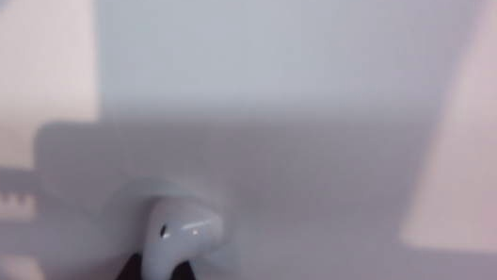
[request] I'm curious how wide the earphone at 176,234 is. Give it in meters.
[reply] 0.018 m
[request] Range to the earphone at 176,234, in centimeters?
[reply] 9.0 cm
